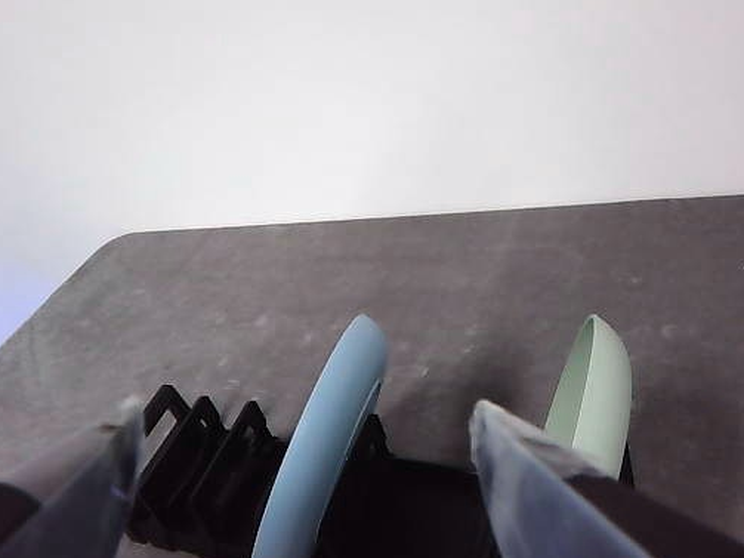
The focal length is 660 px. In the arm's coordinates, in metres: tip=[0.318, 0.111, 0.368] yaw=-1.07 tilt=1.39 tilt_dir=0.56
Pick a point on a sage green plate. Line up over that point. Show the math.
Sage green plate: at (596, 398)
Going straight down, the gripper lands: below the image
Error right in the image ≈ 0.096 m
Error up in the image ≈ 0.141 m
Image right, in the arm's axes = (cos(yaw), sin(yaw)) = (cos(-1.07), sin(-1.07)) = (0.480, -0.877)
Image up, in the arm's axes = (-sin(yaw), cos(yaw)) = (0.877, 0.480)
Move = error right × image right + error up × image up = 0.096 × (0.480, -0.877) + 0.141 × (0.877, 0.480) = (0.170, -0.017) m
Target = tip + move = (0.318, 0.111) + (0.170, -0.017) = (0.488, 0.094) m
Length of the move = √(0.170² + (-0.017)²) = 0.171 m
Already lined up (within 0.02 m)? 0.171 ≥ 0.02, so no
